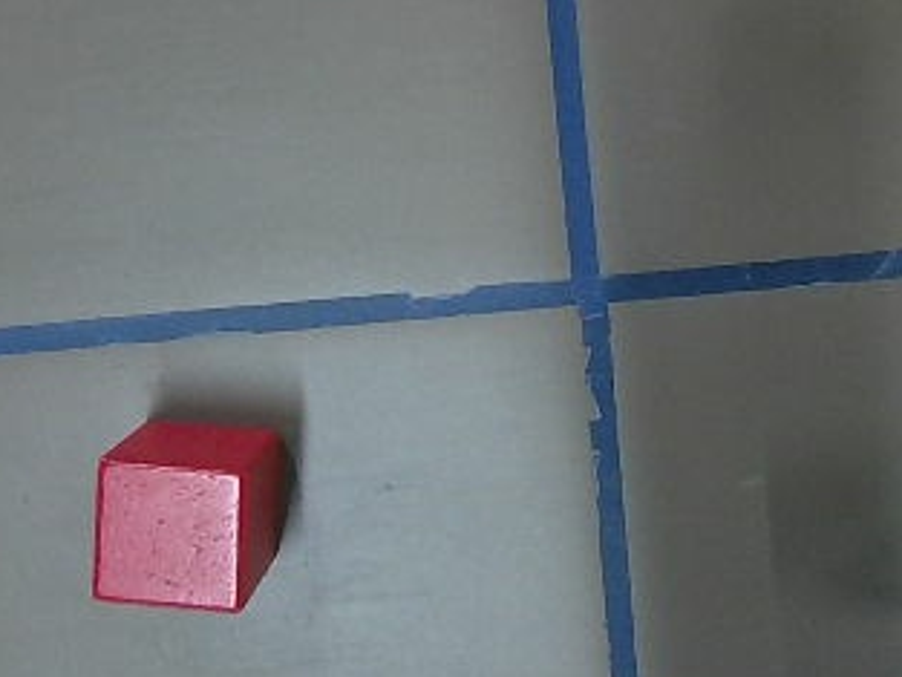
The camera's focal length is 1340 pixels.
[request] narrower than 110 mm, the red block located at column 188, row 494? Write 1 for yes and 0 for no.
[reply] 1
[request] The red block located at column 188, row 494 — depth?
[reply] 425 mm.
